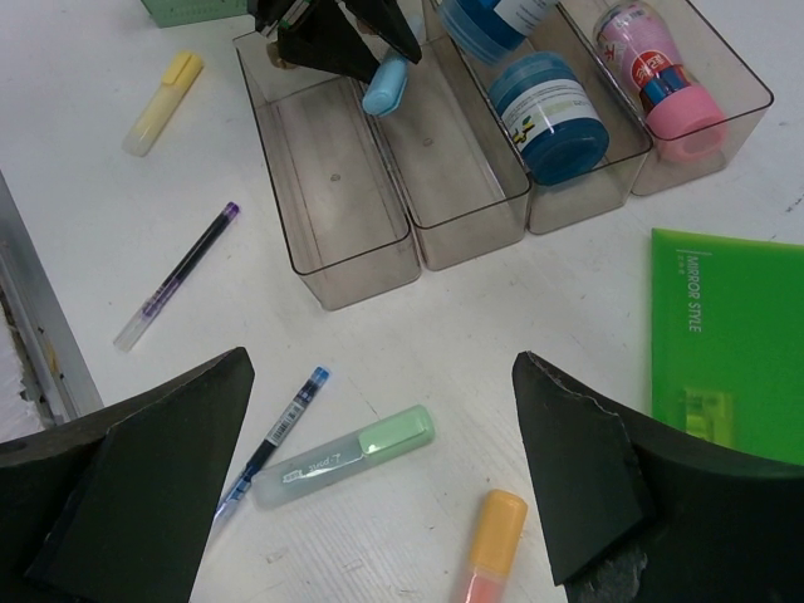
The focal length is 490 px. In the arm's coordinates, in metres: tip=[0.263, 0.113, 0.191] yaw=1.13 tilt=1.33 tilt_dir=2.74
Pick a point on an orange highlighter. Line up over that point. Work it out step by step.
Orange highlighter: at (504, 514)
Where the gripper would land: (429, 454)
Error right in the picture ≈ 0.042 m
Error up in the picture ≈ -0.035 m
Picture right, in the arm's axes = (cos(yaw), sin(yaw)) = (cos(1.13), sin(1.13)) = (0.427, 0.904)
Picture up, in the arm's axes = (-sin(yaw), cos(yaw)) = (-0.904, 0.427)
Move = error right · picture right + error up · picture up = 0.042 · (0.427, 0.904) + (-0.035) · (-0.904, 0.427) = (0.050, 0.023) m
Goal = tip + move = (0.263, 0.113) + (0.050, 0.023) = (0.313, 0.136) m
Length of the move = √(0.050² + 0.023²) = 0.055 m
Lined up to begin with (within 0.02 m)? 0.055 ≥ 0.02, so no
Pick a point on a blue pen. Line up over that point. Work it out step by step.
Blue pen: at (322, 377)
Where the gripper would land: (429, 454)
Error right in the picture ≈ -0.072 m
Error up in the picture ≈ 0.050 m
Picture right, in the arm's axes = (cos(yaw), sin(yaw)) = (cos(1.13), sin(1.13)) = (0.427, 0.904)
Picture up, in the arm's axes = (-sin(yaw), cos(yaw)) = (-0.904, 0.427)
Move = error right · picture right + error up · picture up = -0.072 · (0.427, 0.904) + 0.050 · (-0.904, 0.427) = (-0.076, -0.044) m
Goal = tip + move = (0.263, 0.113) + (-0.076, -0.044) = (0.187, 0.069) m
Length of the move = √((-0.076)² + (-0.044)²) = 0.088 m
Lined up to begin with (within 0.02 m)? 0.088 ≥ 0.02, so no
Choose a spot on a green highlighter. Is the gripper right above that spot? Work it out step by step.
Green highlighter: at (408, 430)
Where the gripper would land: (429, 454)
Error right in the picture ≈ -0.011 m
Error up in the picture ≈ 0.012 m
Picture right, in the arm's axes = (cos(yaw), sin(yaw)) = (cos(1.13), sin(1.13)) = (0.427, 0.904)
Picture up, in the arm's axes = (-sin(yaw), cos(yaw)) = (-0.904, 0.427)
Move = error right · picture right + error up · picture up = -0.011 · (0.427, 0.904) + 0.012 · (-0.904, 0.427) = (-0.016, -0.005) m
Goal = tip + move = (0.263, 0.113) + (-0.016, -0.005) = (0.247, 0.108) m
Length of the move = √((-0.016)² + (-0.005)²) = 0.017 m
Lined up (within 0.02 m)? 0.017 < 0.02, so yes
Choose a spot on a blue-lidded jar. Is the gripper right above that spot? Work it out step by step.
Blue-lidded jar: at (545, 109)
Where the gripper would land: (429, 454)
Error right in the picture ≈ 0.083 m
Error up in the picture ≈ 0.201 m
Picture right, in the arm's axes = (cos(yaw), sin(yaw)) = (cos(1.13), sin(1.13)) = (0.427, 0.904)
Picture up, in the arm's axes = (-sin(yaw), cos(yaw)) = (-0.904, 0.427)
Move = error right · picture right + error up · picture up = 0.083 · (0.427, 0.904) + 0.201 · (-0.904, 0.427) = (-0.146, 0.161) m
Goal = tip + move = (0.263, 0.113) + (-0.146, 0.161) = (0.117, 0.274) m
Length of the move = √((-0.146)² + 0.161²) = 0.217 m
Lined up (within 0.02 m)? 0.217 ≥ 0.02, so no
